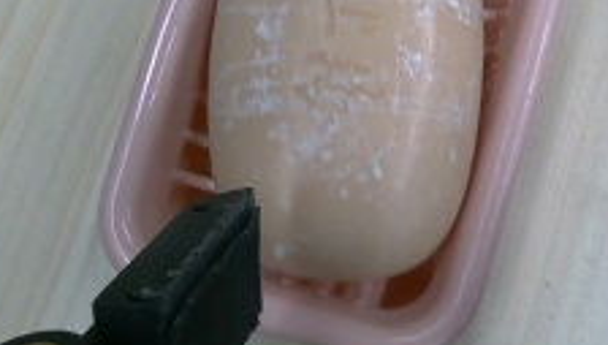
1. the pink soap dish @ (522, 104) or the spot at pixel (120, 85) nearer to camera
the pink soap dish @ (522, 104)
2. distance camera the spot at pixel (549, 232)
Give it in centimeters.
Maybe 14.8 centimeters.
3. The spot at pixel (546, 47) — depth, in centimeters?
12.3 centimeters.
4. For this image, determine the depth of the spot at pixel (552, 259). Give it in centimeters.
I'd estimate 14.7 centimeters.
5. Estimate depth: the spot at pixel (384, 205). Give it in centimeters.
Roughly 11.4 centimeters.
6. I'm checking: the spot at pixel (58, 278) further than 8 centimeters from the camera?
Yes.
